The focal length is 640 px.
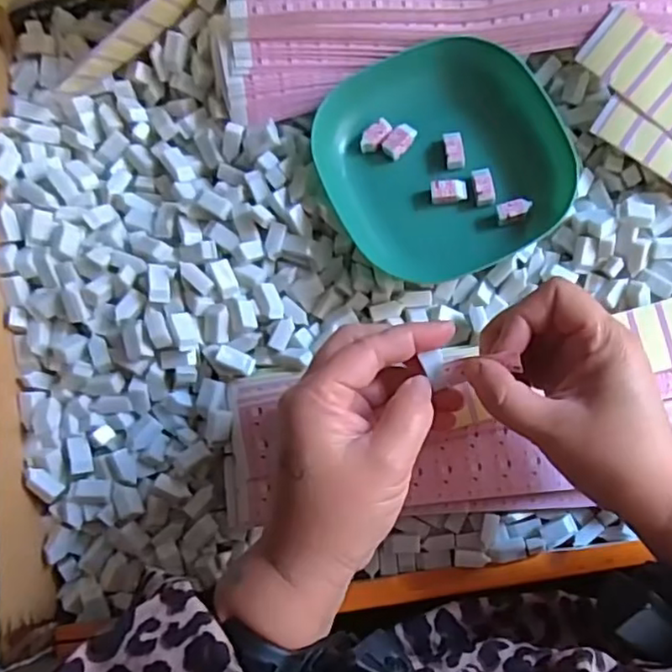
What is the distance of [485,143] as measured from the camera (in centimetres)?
39.3

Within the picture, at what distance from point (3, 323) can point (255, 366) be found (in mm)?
137

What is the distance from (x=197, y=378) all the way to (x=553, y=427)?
0.679ft

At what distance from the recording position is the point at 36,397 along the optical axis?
39.4 cm

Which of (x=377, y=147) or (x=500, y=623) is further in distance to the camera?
(x=377, y=147)

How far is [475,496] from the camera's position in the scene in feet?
1.138

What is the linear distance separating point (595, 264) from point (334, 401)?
7.57 inches

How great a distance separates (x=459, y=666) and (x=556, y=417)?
13.0 centimetres

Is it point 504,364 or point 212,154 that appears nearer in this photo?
point 504,364

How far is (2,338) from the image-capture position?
390 millimetres

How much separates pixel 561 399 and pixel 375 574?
0.174 m

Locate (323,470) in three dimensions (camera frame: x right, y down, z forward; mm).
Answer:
(-3, 56, 261)

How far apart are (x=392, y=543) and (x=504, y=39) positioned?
305 millimetres

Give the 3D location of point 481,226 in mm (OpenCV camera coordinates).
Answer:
(90, -64, 383)

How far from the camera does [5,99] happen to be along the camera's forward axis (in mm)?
441

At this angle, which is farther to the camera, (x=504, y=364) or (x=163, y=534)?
(x=163, y=534)

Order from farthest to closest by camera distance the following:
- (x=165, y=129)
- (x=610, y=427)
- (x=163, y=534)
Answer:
(x=165, y=129)
(x=163, y=534)
(x=610, y=427)

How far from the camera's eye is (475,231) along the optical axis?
0.384m

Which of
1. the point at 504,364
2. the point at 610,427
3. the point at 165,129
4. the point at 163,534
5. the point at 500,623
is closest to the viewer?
the point at 610,427

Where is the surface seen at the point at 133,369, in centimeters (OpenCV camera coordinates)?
(-10.7, 2.2, 37.9)

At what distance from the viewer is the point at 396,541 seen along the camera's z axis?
0.361m

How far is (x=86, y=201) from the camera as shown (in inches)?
16.58

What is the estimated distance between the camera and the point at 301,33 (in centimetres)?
40.2
